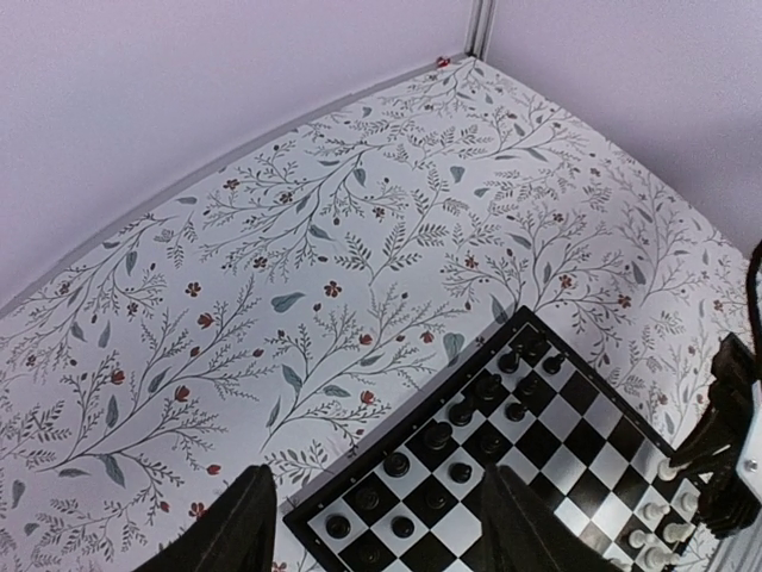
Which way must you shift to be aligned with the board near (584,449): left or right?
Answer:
Pretty sure it's right.
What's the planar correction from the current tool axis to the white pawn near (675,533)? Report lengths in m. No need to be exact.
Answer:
The sideways and vertical offset from the gripper's axis to the white pawn near (675,533) is 0.25 metres to the right and 0.21 metres down.
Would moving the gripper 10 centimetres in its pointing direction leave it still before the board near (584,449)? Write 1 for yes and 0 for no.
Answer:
1
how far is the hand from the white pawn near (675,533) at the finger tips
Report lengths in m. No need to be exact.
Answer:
The white pawn near (675,533) is 0.33 metres away.
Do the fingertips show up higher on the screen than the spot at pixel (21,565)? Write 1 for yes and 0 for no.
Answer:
1.
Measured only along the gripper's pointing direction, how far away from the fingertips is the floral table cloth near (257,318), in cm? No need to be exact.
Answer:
25 centimetres or so.
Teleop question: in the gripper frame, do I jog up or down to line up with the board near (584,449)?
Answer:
In the end effector's frame, pointing straight at the board near (584,449) requires the gripper to move down.
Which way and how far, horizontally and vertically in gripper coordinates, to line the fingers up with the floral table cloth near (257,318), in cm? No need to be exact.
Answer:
It's 11 centimetres to the left and 10 centimetres down.
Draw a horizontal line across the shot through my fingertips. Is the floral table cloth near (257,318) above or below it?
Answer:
The floral table cloth near (257,318) appears above the fingertips in the shot.
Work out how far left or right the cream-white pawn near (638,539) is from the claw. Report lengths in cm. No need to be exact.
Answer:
About 22 centimetres to the right.
